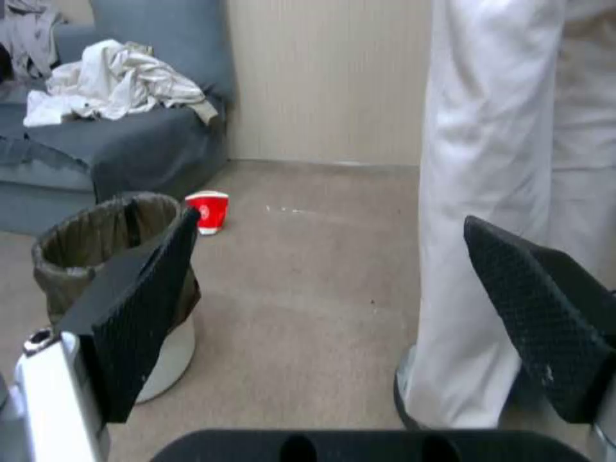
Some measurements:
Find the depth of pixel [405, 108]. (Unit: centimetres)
around 138 cm
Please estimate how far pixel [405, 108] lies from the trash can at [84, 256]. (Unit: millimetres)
around 1236 mm
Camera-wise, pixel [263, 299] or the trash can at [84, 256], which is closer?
the trash can at [84, 256]
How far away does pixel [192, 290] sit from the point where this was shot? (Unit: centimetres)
around 64 cm
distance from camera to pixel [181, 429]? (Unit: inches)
around 22 in
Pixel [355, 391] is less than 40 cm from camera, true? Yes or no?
no
